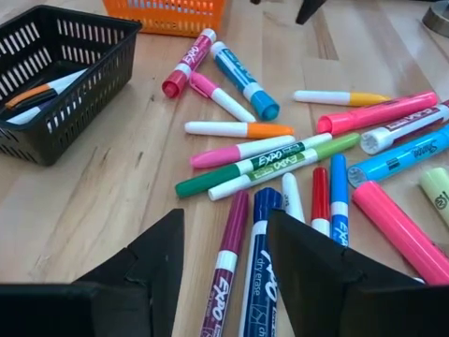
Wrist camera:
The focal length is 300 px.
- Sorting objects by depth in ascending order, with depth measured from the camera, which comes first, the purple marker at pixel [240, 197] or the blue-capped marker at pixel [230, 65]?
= the purple marker
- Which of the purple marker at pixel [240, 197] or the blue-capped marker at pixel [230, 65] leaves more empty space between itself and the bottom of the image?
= the blue-capped marker
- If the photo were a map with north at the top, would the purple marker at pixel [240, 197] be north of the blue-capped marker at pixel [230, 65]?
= no
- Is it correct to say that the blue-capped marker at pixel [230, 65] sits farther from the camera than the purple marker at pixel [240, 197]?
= yes
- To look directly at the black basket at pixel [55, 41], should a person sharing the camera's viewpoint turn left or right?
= left
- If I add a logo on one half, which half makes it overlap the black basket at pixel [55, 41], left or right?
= left
